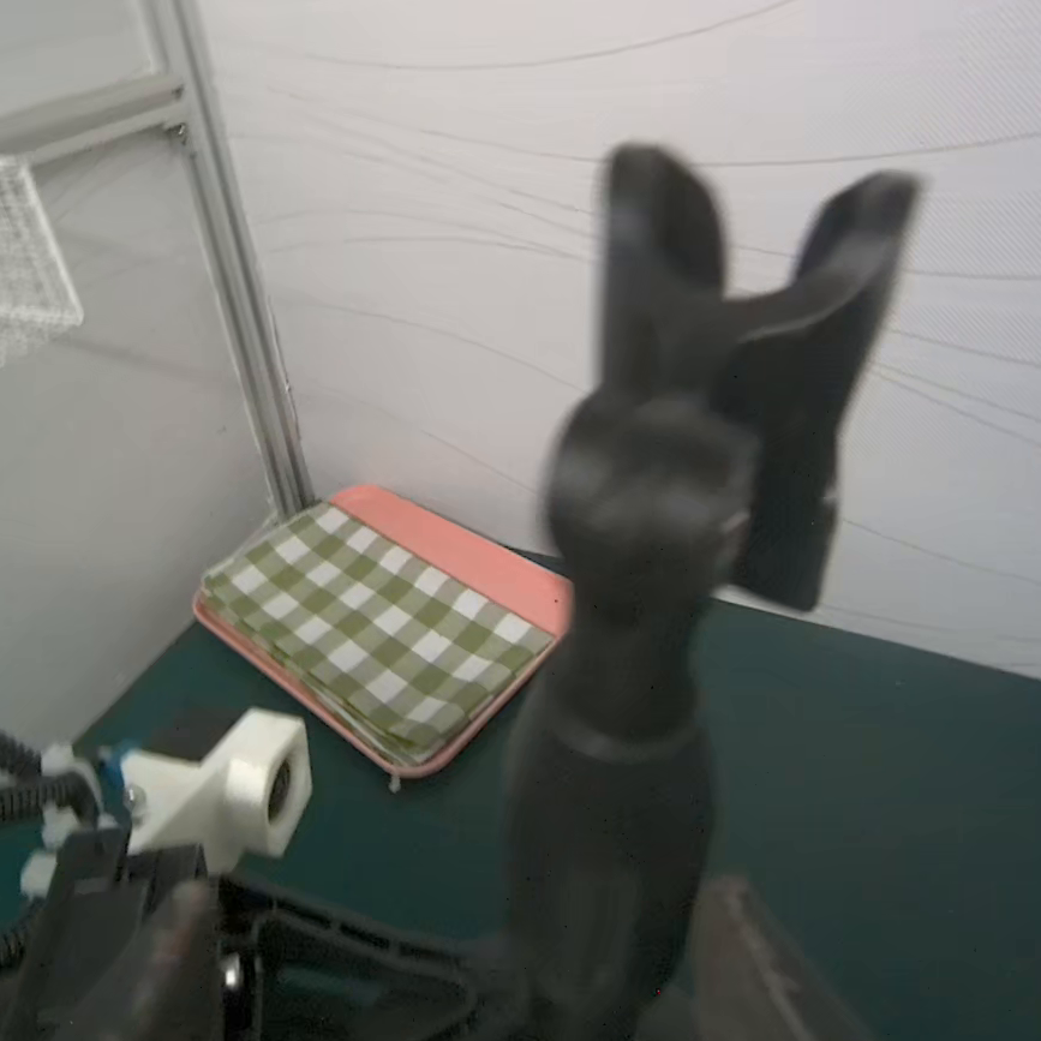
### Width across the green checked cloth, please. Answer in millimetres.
151 millimeters

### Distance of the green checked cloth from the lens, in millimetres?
666 millimeters

